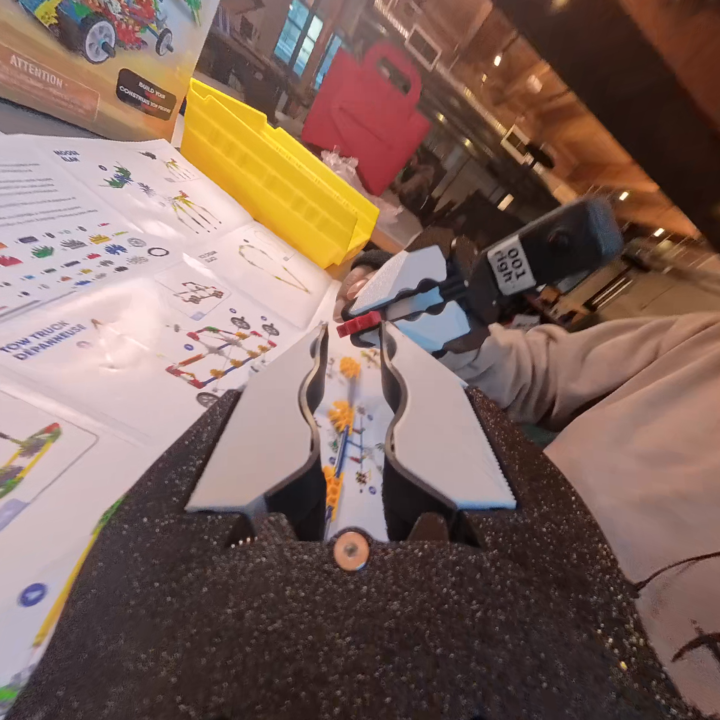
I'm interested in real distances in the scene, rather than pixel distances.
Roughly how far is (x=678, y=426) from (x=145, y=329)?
43.5cm

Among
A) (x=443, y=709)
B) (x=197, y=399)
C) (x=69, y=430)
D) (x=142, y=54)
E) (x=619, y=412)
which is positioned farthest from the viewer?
(x=142, y=54)

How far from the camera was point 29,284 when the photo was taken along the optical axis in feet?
0.61

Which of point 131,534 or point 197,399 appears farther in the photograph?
point 197,399

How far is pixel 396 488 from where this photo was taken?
0.07m

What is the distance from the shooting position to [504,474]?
0.229ft

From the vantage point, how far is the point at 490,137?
491.2 centimetres

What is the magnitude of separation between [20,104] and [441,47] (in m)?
6.36

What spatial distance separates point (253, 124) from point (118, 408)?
23.44 inches

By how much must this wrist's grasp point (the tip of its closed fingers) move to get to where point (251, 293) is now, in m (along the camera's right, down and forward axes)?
(-0.116, -0.057, 0.172)

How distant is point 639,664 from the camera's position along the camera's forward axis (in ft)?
0.14

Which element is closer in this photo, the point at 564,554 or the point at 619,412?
the point at 564,554

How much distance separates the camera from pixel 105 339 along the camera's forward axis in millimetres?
192

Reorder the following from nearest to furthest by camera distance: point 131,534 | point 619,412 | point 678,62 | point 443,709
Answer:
point 443,709
point 131,534
point 619,412
point 678,62

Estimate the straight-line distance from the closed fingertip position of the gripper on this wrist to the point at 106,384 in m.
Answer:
0.15

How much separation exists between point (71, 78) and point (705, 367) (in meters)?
0.68

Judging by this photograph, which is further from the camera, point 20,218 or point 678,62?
point 678,62

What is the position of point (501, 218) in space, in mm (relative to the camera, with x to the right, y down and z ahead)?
(572, -573, 1223)

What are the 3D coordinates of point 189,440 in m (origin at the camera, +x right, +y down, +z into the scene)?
(-0.044, 0.021, 0.078)

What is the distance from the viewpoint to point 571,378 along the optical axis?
396mm

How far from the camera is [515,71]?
14.831 ft

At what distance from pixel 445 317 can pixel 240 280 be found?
0.764 feet

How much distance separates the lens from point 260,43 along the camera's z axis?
3.47 meters

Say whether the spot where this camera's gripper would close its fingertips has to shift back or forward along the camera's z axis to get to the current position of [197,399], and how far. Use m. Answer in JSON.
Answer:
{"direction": "forward", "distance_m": 0.050}

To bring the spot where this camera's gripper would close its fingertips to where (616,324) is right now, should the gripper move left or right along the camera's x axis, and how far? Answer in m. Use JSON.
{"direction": "right", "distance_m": 0.337}

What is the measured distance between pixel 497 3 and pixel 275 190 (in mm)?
4381

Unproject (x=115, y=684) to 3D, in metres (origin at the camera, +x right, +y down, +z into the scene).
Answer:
(-0.031, 0.041, 0.039)
